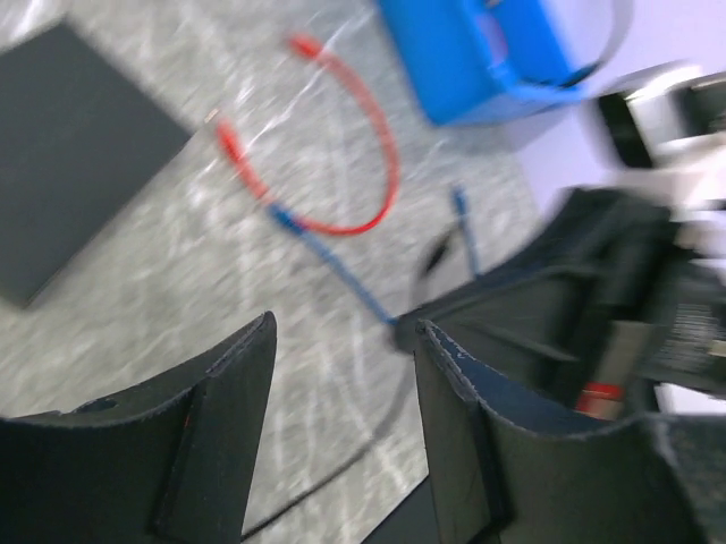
Is the blue bin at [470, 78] positioned less than 98 cm from the arm's fingertips?
=> yep
